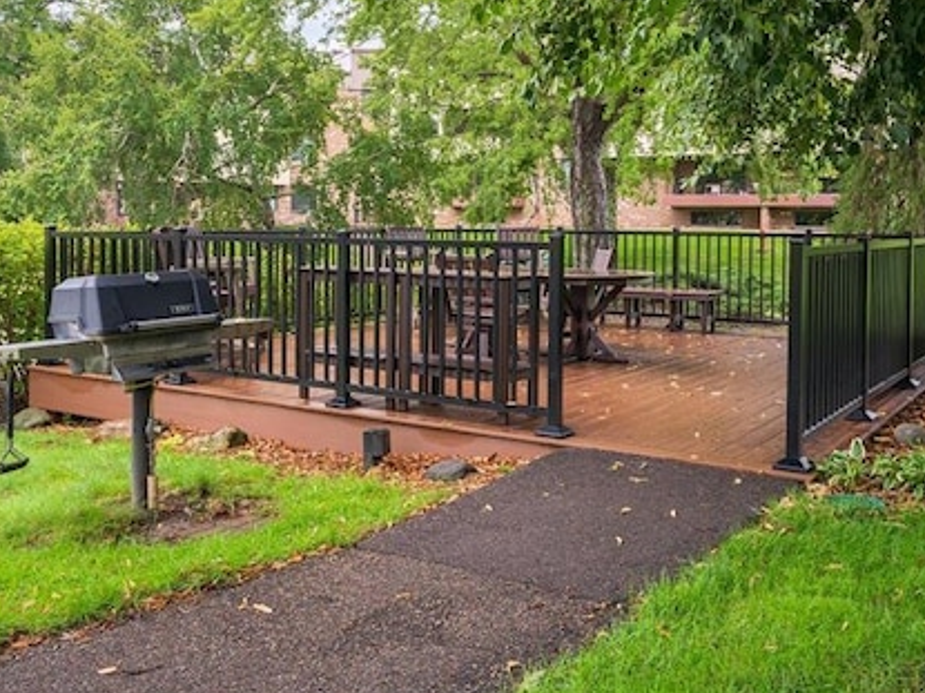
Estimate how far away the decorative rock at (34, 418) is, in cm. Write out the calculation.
Endpoints: (14, 420), (52, 415)
True size ≈ 31.0 cm
Size in pixels = √((52 - 14)² + (420 - 415)²) = 38 px
Focal length ≈ 940 px
Depth = focal length × true size / size in pixels = 940 × 31.0 / 38 = 766.8 cm
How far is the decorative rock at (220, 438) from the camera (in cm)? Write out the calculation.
Endpoints: (199, 446), (247, 434)
True size ≈ 33.0 cm
Size in pixels = √((247 - 199)² + (446 - 434)²) = 49 px
Depth = focal length × true size / size in pixels = 940 × 33.0 / 49 = 633.1 cm
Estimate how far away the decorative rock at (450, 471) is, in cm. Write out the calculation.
Endpoints: (424, 474), (475, 467)
True size ≈ 27.9 cm
Size in pixels = √((475 - 424)² + (474 - 467)²) = 51 px
Depth = focal length × true size / size in pixels = 940 × 27.9 / 51 = 514.2 cm
